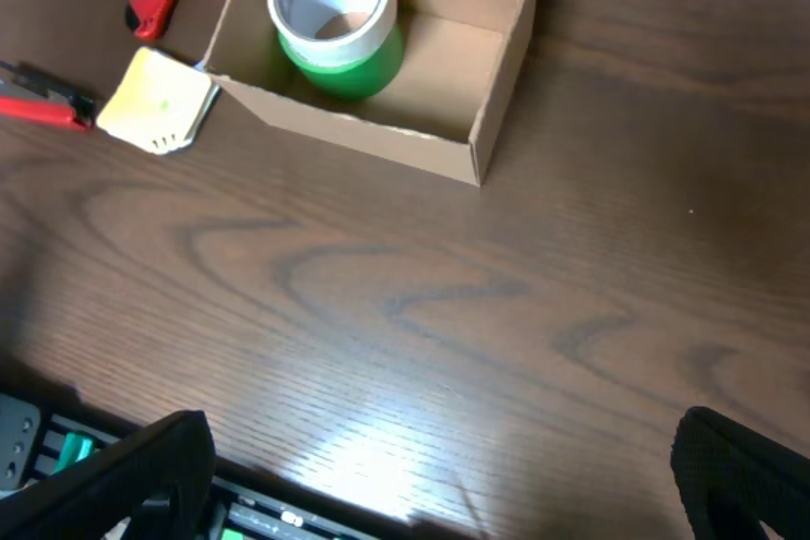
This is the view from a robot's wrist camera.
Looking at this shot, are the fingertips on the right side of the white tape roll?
yep
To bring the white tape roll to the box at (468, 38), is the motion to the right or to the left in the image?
right
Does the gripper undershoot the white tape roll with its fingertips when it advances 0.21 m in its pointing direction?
yep
